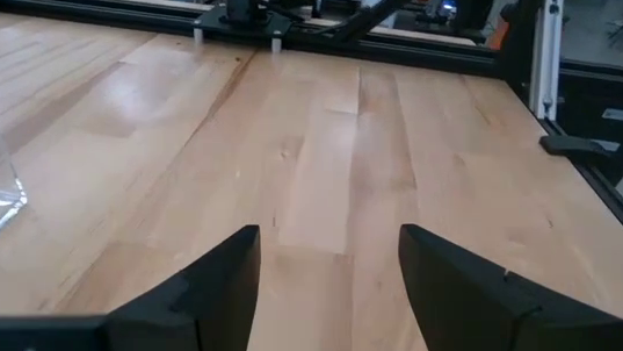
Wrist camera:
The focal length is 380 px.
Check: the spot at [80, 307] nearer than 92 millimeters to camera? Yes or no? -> no
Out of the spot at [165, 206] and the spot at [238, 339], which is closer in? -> the spot at [238, 339]
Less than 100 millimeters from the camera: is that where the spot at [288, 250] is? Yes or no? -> no
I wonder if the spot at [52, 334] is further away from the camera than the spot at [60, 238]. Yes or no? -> no
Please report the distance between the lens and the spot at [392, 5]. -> 476 millimeters
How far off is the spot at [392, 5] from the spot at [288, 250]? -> 380 millimeters
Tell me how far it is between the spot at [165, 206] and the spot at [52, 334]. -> 217 millimeters
